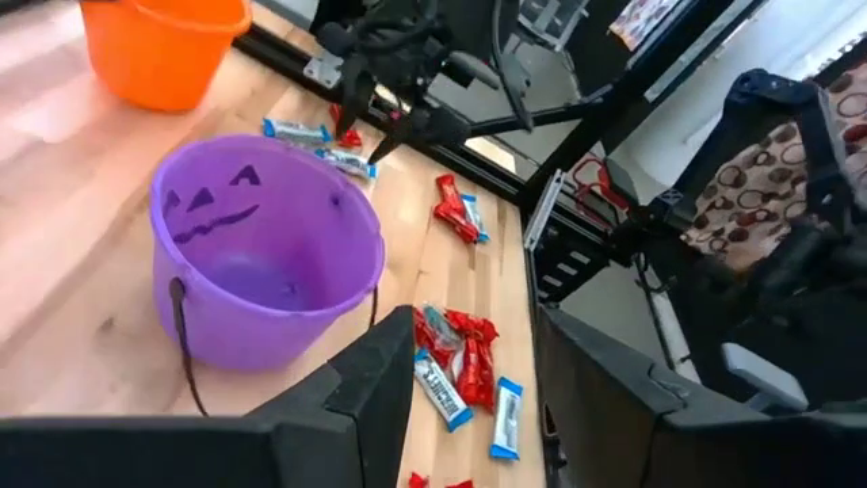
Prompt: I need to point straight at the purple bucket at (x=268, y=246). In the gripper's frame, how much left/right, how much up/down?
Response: left: 18.2 centimetres / down: 9.4 centimetres

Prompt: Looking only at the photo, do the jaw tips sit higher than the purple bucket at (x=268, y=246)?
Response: no

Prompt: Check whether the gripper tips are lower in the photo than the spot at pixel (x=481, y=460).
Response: no

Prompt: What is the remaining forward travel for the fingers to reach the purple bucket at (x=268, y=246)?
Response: 32.1 centimetres

